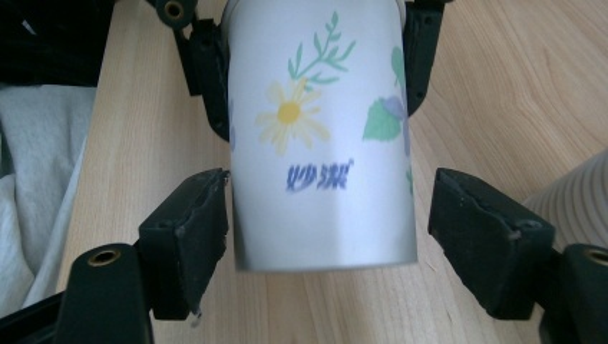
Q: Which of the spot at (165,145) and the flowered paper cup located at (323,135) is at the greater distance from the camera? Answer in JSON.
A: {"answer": "spot at (165,145)"}
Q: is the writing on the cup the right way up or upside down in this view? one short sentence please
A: the writing is the right way up.
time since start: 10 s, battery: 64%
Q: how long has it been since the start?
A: 10 seconds
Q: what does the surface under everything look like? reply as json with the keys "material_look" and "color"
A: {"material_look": "wood grain", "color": "light brown"}
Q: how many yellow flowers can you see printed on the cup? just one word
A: one
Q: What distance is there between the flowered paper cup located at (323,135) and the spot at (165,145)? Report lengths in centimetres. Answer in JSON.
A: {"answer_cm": 16}
